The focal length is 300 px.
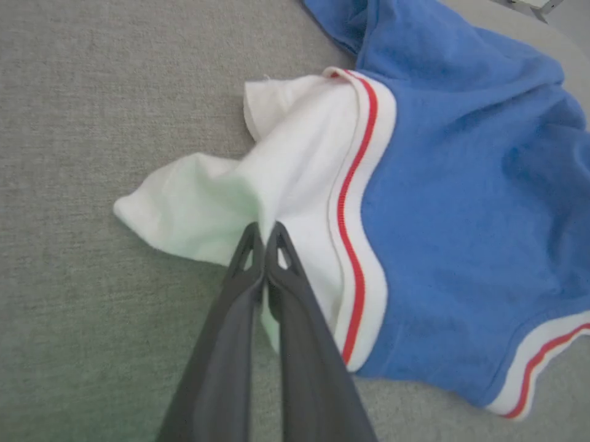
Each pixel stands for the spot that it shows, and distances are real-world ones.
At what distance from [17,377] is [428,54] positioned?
241 mm

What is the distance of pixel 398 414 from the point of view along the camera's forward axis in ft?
0.466

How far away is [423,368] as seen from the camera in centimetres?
15.1

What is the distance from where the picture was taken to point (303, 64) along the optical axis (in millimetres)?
180

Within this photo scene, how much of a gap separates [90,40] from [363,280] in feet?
0.556

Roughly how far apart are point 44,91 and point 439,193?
209mm

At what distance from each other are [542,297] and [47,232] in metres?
0.267

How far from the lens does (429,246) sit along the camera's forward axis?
177mm

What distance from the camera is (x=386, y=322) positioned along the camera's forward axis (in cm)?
14.2

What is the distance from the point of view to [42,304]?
9.2 centimetres

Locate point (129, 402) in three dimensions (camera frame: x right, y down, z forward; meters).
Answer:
(-0.057, 0.063, 0.097)

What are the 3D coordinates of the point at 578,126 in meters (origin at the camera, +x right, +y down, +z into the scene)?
(0.196, -0.066, 0.222)

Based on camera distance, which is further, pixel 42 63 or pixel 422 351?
pixel 422 351

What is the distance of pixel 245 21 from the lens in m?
0.172

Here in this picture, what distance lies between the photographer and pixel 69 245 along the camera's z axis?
0.327ft

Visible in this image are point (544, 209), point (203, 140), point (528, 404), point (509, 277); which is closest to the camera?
point (203, 140)

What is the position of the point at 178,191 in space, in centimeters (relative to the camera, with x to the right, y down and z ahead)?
(-4.5, -1.2, 11.1)

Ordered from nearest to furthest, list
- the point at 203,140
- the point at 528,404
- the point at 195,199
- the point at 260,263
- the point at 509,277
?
1. the point at 260,263
2. the point at 195,199
3. the point at 203,140
4. the point at 528,404
5. the point at 509,277

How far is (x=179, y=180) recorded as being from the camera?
0.112 m

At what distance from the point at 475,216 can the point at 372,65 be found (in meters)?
0.113

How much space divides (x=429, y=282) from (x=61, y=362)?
0.552ft

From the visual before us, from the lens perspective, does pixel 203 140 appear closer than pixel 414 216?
Yes
